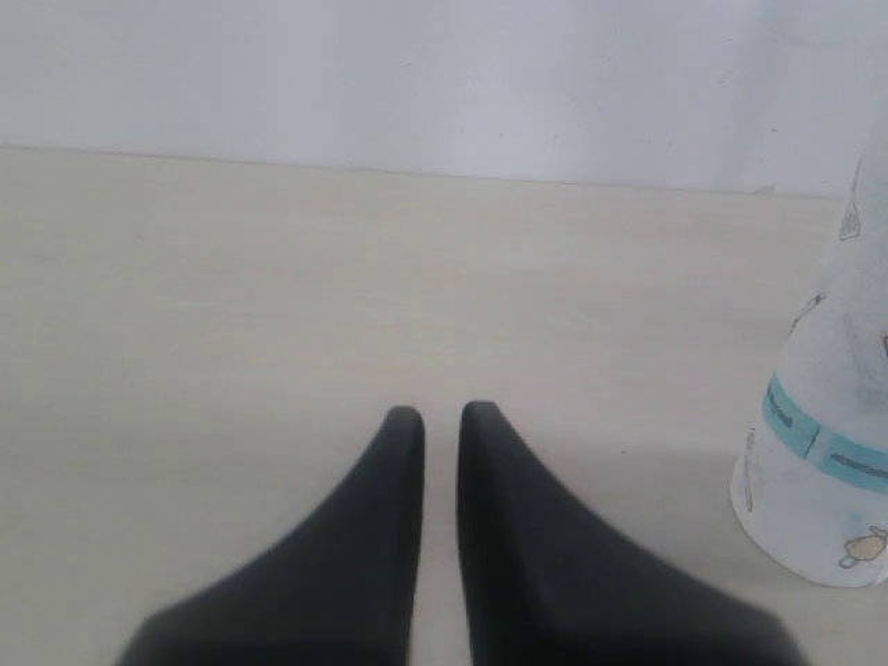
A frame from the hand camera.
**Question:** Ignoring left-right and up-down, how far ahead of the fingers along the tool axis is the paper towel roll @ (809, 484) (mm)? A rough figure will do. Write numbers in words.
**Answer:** one hundred fifty-two millimetres

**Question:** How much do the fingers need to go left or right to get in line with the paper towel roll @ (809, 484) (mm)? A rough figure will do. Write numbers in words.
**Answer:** right by one hundred fifty-eight millimetres

